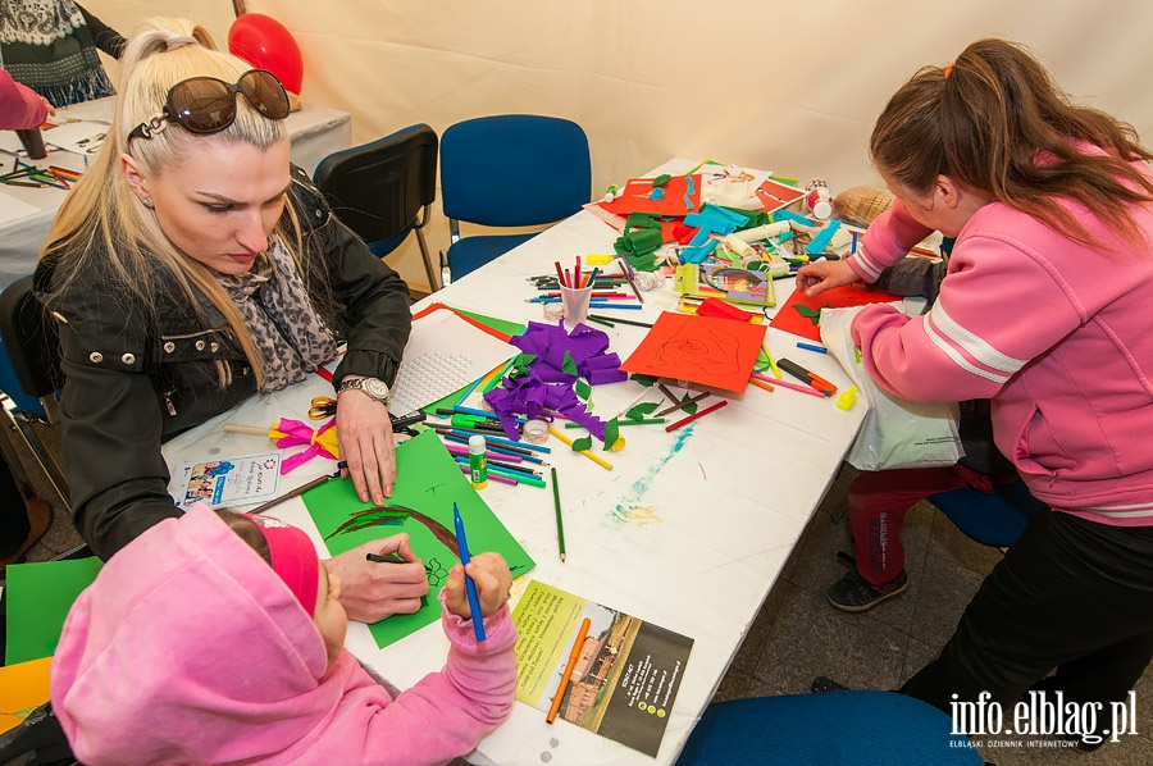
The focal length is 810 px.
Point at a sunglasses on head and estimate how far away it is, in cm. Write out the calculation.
Location: (217, 103)
Edges: (128, 133), (283, 87)
Span in the image = sqrt((283 - 128)^2 + (133 - 87)^2) = 162 px
Real span: about 16.7 cm
Depth = focal length * real span / span in the image = 810 * 16.7 / 162 = 83.5 cm
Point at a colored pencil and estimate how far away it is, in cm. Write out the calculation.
Location: (568, 670)
Edges: (548, 723), (587, 618)
Span in the image = sqrt((587 - 548)^2 + (723 - 618)^2) = 112 px
Real span: about 10.1 cm
Depth = focal length * real span / span in the image = 810 * 10.1 / 112 = 73.0 cm
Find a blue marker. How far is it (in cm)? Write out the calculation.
Location: (468, 579)
Edges: (454, 504), (482, 639)
Span in the image = sqrt((482 - 454)^2 + (639 - 504)^2) = 138 px
Real span: about 10.8 cm
Depth = focal length * real span / span in the image = 810 * 10.8 / 138 = 63.4 cm
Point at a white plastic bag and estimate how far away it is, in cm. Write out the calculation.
Location: (891, 413)
Edges: (821, 311), (933, 466)
Span in the image = sqrt((933 - 821)^2 + (466 - 311)^2) = 191 px
Real span: about 24.1 cm
Depth = focal length * real span / span in the image = 810 * 24.1 / 191 = 102.2 cm
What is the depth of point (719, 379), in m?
1.007
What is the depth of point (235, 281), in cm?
98.3
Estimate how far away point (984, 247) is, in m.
0.795
